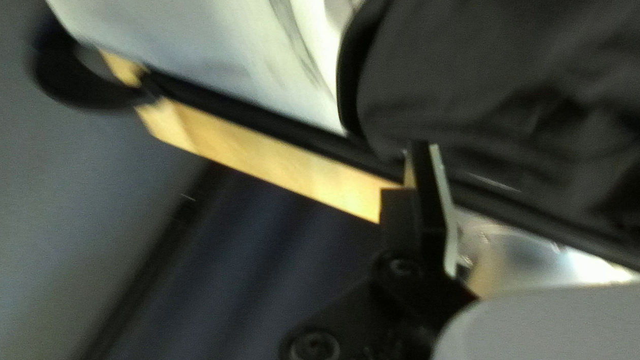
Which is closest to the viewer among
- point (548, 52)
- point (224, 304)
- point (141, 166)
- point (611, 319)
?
point (611, 319)

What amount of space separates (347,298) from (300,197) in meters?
0.693

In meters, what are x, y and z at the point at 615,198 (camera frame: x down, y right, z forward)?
(0.008, 0.122, 0.220)

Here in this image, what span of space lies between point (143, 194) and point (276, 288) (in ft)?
0.682

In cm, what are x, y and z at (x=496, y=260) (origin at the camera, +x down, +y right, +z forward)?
(6.5, 14.3, 43.9)

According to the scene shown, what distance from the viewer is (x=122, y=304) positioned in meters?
0.720

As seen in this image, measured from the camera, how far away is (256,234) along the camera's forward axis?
0.770 m

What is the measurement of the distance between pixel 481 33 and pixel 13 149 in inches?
16.04

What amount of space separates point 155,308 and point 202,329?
6.6cm

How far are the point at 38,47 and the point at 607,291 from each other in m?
0.465

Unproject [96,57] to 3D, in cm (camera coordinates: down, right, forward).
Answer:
(-9.7, -17.6, 44.7)

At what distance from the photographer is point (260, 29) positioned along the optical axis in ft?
1.035

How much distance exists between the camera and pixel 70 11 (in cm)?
39.5

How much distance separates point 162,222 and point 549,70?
0.619 metres

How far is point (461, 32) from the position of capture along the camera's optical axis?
0.685 ft

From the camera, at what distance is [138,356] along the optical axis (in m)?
0.705

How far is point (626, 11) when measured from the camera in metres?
0.176

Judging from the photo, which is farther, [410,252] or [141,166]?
[141,166]

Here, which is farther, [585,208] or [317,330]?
[585,208]

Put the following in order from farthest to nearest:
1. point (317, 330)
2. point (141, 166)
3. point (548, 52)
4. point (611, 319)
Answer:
point (141, 166) → point (548, 52) → point (317, 330) → point (611, 319)

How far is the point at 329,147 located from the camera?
38.5 cm

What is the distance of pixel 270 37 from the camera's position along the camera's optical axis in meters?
0.317

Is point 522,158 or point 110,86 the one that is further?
point 110,86
